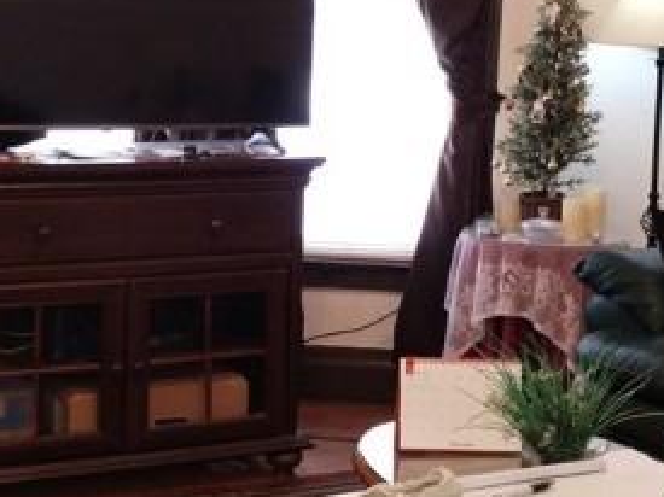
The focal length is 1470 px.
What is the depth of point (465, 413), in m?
3.006
